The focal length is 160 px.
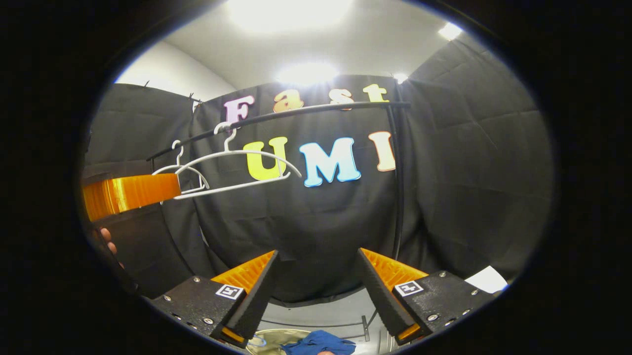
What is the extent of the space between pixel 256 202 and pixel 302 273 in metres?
0.619

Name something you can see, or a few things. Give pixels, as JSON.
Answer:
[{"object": "pale round hamper", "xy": [264, 339]}, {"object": "blue garment", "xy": [318, 342]}]

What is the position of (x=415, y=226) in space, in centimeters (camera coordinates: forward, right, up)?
(96.7, 73.3, -38.3)

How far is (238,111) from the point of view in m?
0.997

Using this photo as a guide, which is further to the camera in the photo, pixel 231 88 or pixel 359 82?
pixel 231 88

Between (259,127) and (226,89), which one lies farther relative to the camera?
(226,89)

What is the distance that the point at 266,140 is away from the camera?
1002mm

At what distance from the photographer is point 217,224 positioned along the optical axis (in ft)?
2.985

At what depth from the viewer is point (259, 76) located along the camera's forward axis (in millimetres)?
2028

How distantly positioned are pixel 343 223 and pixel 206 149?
46.58 inches

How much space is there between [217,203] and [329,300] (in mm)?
1160

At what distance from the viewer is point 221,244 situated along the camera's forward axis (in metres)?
0.889

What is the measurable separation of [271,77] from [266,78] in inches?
3.61

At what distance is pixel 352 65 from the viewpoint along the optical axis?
77.85 inches

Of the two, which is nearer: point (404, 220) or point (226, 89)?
point (404, 220)

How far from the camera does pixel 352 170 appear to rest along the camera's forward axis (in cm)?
97.2

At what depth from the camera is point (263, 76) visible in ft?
6.739

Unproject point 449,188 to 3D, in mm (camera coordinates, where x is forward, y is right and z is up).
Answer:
(660, 741, -44)
